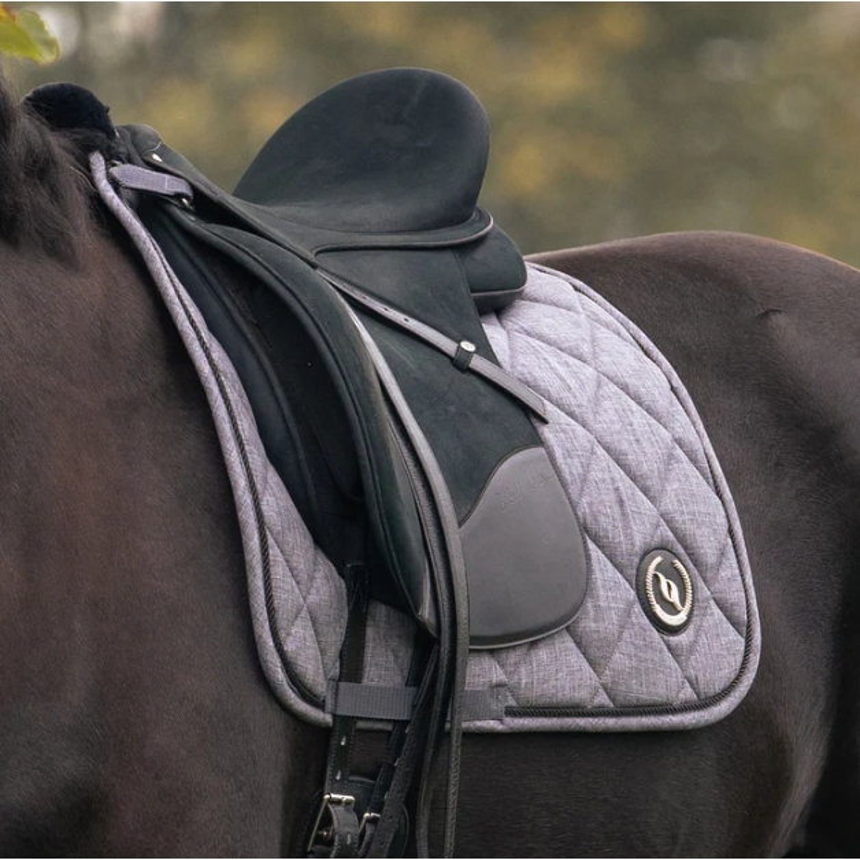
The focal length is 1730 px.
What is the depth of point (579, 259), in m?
2.06
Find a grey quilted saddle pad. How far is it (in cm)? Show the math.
Location: (612, 485)
Edge pixels: (223, 447), (755, 605)
Size in pixels = √((755 - 223)² + (605 - 447)²) = 555 px
Real size ≈ 55.0 cm
Depth = focal length · real size / size in pixels = 1730 · 55.0 / 555 = 171.4 cm
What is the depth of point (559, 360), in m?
1.79
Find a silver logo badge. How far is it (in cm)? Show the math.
Location: (666, 590)
Edge pixels: (656, 549), (675, 631)
Size in pixels = √((675 - 656)² + (631 - 549)²) = 84 px
Real size ≈ 8.4 cm
Depth = focal length · real size / size in pixels = 1730 · 8.4 / 84 = 173.0 cm
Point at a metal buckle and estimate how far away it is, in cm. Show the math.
Location: (322, 811)
Edge pixels: (308, 849), (344, 794)
Size in pixels = √((344 - 308)² + (849 - 794)²) = 66 px
Real size ≈ 5.8 cm
Depth = focal length · real size / size in pixels = 1730 · 5.8 / 66 = 152.0 cm
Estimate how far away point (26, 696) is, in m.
1.42
